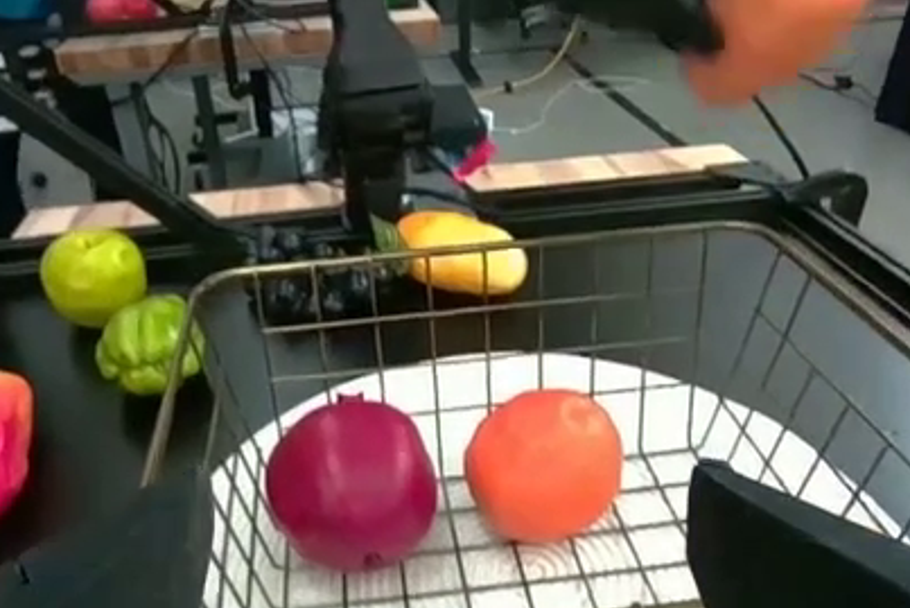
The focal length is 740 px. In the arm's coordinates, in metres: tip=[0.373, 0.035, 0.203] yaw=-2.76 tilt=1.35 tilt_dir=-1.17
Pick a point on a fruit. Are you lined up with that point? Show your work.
Fruit: at (543, 453)
Going straight down, the gripper lands: below the image
Offset right in the image ≈ 0.044 m
Offset up in the image ≈ 0.175 m
Image right, in the arm's axes = (cos(yaw), sin(yaw)) = (cos(-2.76), sin(-2.76)) = (-0.928, -0.372)
Image up, in the arm's axes = (-sin(yaw), cos(yaw)) = (0.372, -0.928)
Move = offset right * image right + offset up * image up = 0.044 * (-0.928, -0.372) + 0.175 * (0.372, -0.928) = (0.024, -0.179) m
Goal = tip + move = (0.373, 0.035) + (0.024, -0.179) = (0.397, -0.144) m
Length of the move = sqrt(0.024^2 + (-0.179)^2) = 0.181 m
Lined up (within 0.02 m)? 0.181 >= 0.02, so no
